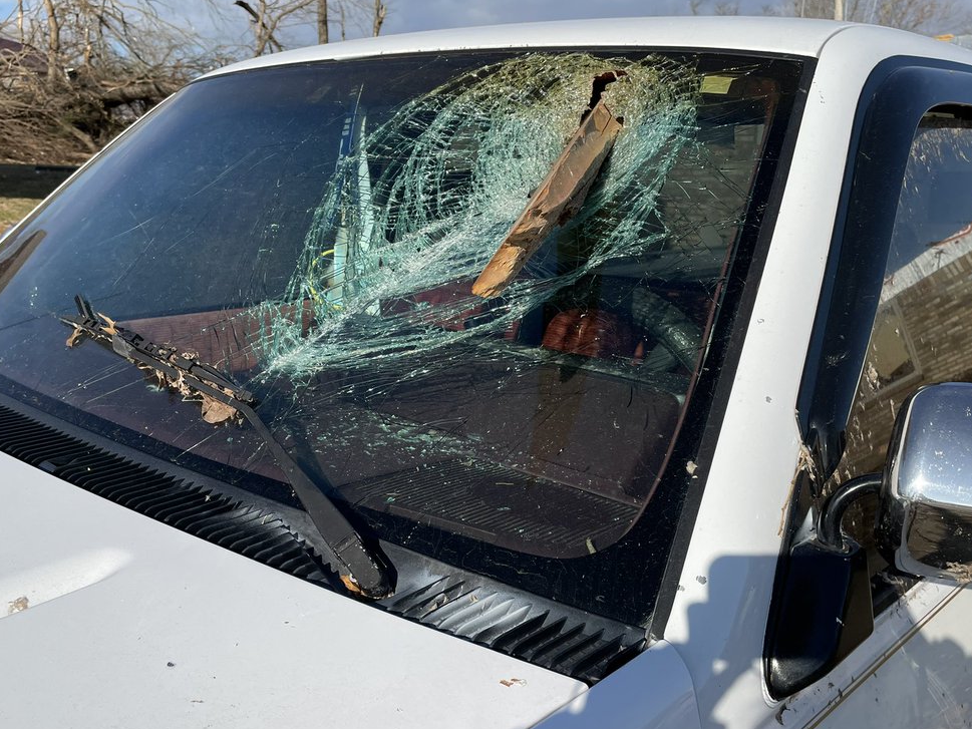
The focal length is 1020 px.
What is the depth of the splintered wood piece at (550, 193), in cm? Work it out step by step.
Edge pixels: (613, 114), (488, 298)
Physical size ≈ 34.5 cm
Size in the image = sqrt((613 - 488)^2 + (298 - 114)^2) = 222 px
Depth = focal length * physical size / size in the image = 1020 * 34.5 / 222 = 158.5 cm
